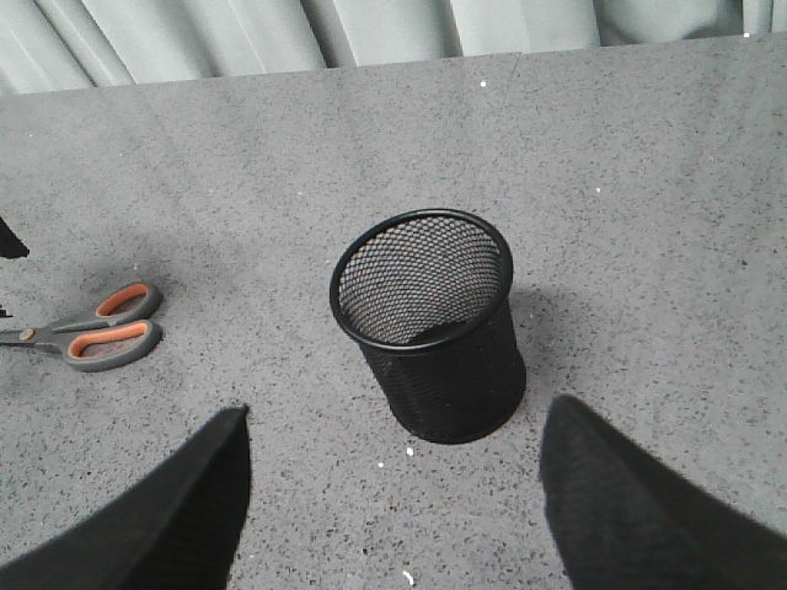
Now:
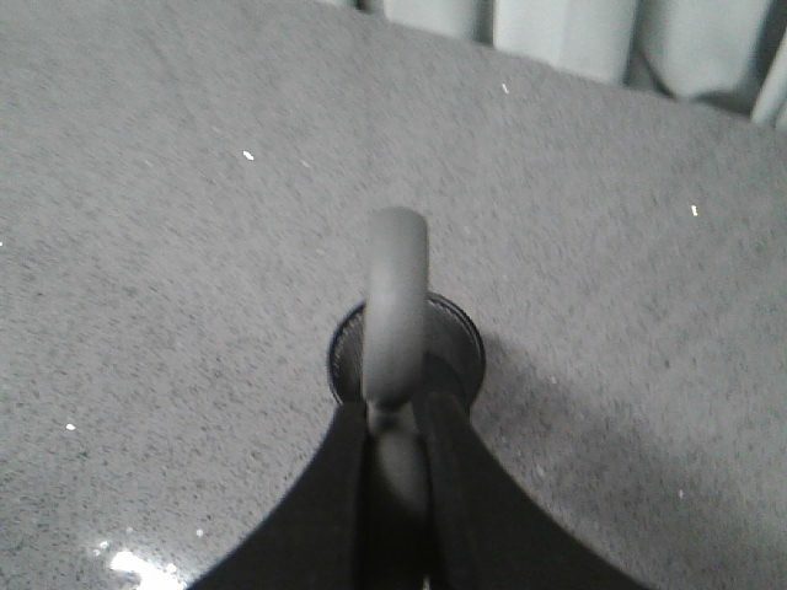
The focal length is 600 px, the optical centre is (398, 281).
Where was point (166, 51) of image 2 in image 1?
[158, 146]
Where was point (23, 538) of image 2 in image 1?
out of view
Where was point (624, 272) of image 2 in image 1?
[658, 191]
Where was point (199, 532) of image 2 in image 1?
hidden
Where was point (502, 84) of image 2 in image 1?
[480, 79]
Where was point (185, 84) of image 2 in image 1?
[176, 165]
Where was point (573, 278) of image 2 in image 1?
[603, 211]
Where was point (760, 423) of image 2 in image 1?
out of view
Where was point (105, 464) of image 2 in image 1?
hidden
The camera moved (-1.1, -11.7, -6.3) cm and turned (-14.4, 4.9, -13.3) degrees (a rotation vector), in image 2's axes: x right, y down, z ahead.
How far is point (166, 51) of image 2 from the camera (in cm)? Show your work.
Same point in image 1: (158, 146)
Lens distortion: small
Without the rotation = (158, 146) rotated by (14.4, -4.9, 13.3) degrees = (129, -103)
Shift in y = -103 − 51 = -154 px
Pixels from centre = -103 − 281 = -384 px
Depth = (focal length × move down − pixels from centre × move ahead) ÷ shift = (600 × (-11.7) − (-384) × (-6.3)) ÷ (-154) = (-7020 − 2419.2) ÷ (-154) = -9439.2 ÷ (-154) = 61.3 cm
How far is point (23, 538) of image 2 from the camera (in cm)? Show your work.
Same point in image 1: out of view, so can't triangulate
Depth by eye ≈ 38.8 cm
